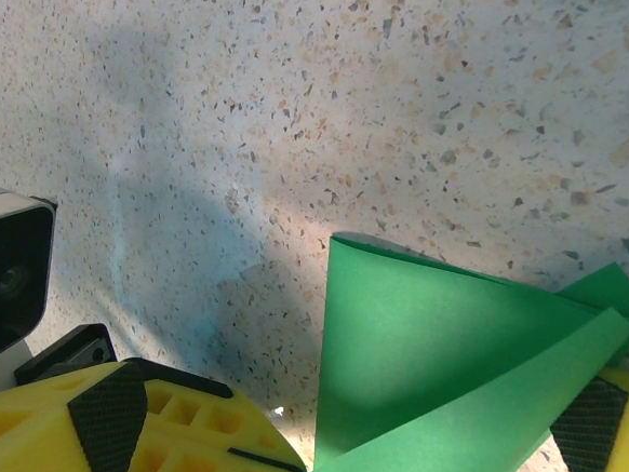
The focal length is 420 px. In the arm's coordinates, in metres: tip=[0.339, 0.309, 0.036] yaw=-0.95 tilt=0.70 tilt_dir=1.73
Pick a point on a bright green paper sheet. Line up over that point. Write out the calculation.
Bright green paper sheet: at (451, 368)
Spot straight below the gripper: (402, 343)
Offset right in the image ~ 0.013 m
Offset up in the image ~ -0.003 m
Image right, in the arm's axes = (cos(yaw), sin(yaw)) = (cos(-0.95), sin(-0.95)) = (0.582, -0.813)
Image up, in the arm's axes = (-sin(yaw), cos(yaw)) = (0.813, 0.582)
Move = offset right * image right + offset up * image up = 0.013 * (0.582, -0.813) + (-0.003) * (0.813, 0.582) = (0.005, -0.012) m
Goal = tip + move = (0.339, 0.309) + (0.005, -0.012) = (0.344, 0.297) m
Distance to move = sqrt(0.005**2 + (-0.012)**2) = 0.013 m
Lined up to begin with (within 0.02 m)? 0.013 < 0.02, so yes
